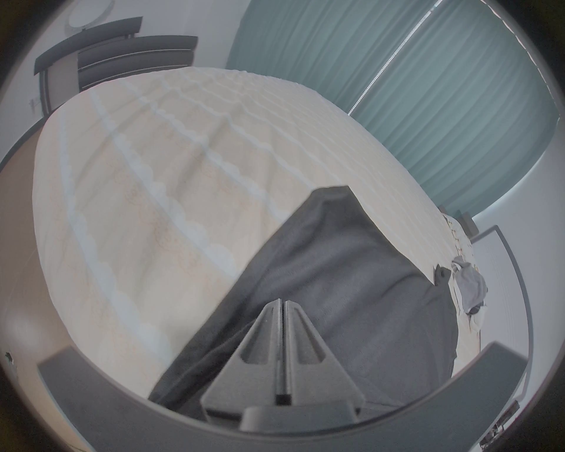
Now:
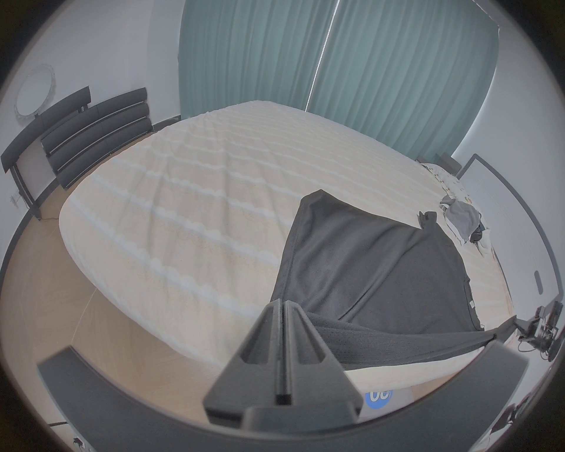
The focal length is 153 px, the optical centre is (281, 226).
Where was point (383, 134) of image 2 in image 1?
[415, 169]
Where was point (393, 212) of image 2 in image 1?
[413, 253]
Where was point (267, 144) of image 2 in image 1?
[295, 118]
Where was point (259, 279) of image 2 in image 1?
[188, 292]
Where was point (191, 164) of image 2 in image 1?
[192, 102]
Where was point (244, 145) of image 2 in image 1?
[268, 109]
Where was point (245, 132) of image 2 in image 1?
[276, 99]
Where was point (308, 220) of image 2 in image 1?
[313, 223]
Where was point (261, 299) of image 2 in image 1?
[176, 327]
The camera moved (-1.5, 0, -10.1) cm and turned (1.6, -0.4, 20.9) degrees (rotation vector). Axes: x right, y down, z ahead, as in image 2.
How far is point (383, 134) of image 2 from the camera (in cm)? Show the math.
In image 1: (415, 169)
Lens distortion: too large to triangulate
Estimated depth ≈ 124.8 cm
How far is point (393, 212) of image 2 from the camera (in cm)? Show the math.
In image 1: (413, 253)
Lens distortion: too large to triangulate
Estimated depth ≈ 36.9 cm
